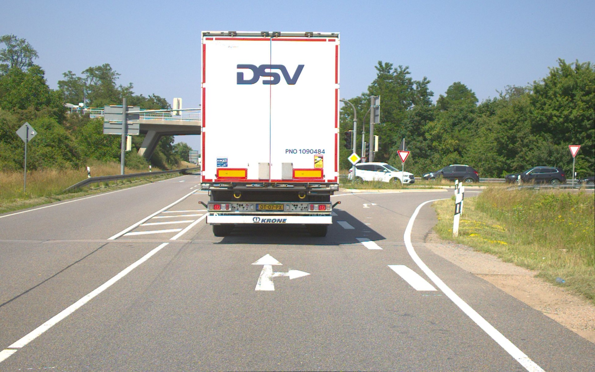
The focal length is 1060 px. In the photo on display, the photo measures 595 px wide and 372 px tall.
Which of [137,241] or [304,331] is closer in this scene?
[304,331]

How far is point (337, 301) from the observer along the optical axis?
11.8 m

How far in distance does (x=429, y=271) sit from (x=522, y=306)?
146 inches

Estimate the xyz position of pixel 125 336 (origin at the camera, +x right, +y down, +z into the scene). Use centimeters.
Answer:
(-152, 137, 946)

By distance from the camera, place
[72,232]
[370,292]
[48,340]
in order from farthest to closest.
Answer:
[72,232]
[370,292]
[48,340]

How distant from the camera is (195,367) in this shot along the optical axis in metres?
8.03

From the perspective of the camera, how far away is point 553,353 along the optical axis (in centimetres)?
870

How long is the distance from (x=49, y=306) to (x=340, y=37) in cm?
961

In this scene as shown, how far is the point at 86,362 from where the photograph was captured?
8.10m

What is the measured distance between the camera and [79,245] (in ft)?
62.7

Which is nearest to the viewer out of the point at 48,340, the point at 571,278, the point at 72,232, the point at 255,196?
the point at 48,340

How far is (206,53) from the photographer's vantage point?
19.3 meters

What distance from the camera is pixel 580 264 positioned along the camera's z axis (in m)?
15.9

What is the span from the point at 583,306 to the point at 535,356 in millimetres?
4071

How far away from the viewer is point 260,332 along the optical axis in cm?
967

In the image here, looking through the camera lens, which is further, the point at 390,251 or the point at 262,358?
the point at 390,251

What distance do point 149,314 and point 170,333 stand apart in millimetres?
1130

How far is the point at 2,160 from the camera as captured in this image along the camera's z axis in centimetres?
5782

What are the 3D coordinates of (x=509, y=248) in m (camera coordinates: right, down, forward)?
(3.82, 1.16, 18.94)

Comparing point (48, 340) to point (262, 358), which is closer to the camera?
point (262, 358)

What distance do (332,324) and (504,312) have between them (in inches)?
77.0

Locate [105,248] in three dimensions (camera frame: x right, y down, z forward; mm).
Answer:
(-3346, 1152, 18719)

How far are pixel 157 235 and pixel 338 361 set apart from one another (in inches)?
568
